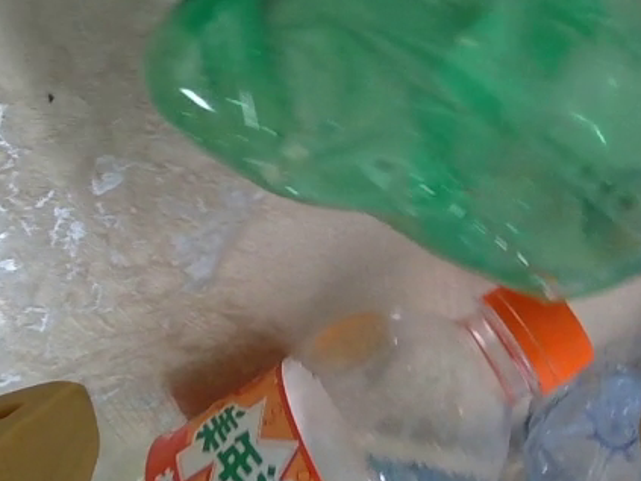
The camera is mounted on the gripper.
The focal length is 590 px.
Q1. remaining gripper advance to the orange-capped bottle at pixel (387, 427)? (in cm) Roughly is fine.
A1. about 4 cm

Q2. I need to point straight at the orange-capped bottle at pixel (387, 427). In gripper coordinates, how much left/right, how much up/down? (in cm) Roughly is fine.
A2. right: 1 cm, down: 5 cm

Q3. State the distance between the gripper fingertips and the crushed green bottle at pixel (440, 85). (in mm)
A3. about 52 mm

